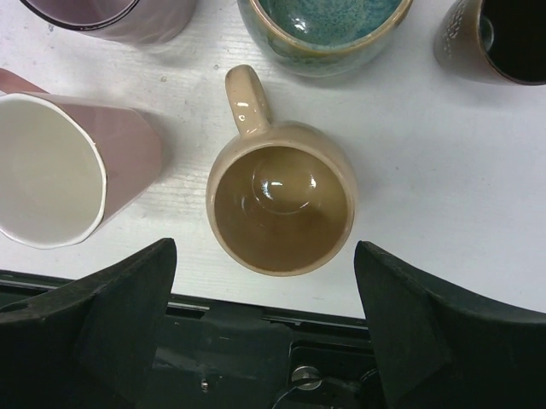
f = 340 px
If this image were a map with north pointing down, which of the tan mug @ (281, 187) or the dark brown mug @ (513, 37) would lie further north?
the tan mug
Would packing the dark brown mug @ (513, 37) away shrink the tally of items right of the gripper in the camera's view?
yes
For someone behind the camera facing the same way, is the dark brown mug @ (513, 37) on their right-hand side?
yes
